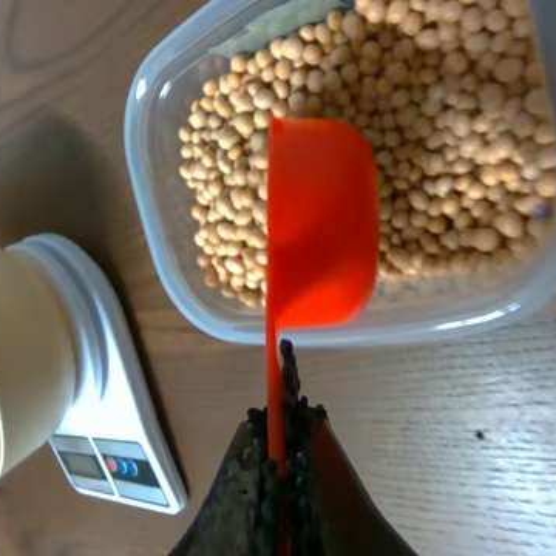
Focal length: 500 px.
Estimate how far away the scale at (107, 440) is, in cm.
38.5
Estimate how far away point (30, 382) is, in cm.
29.6
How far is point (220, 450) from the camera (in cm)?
33.0
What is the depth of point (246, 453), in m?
0.083
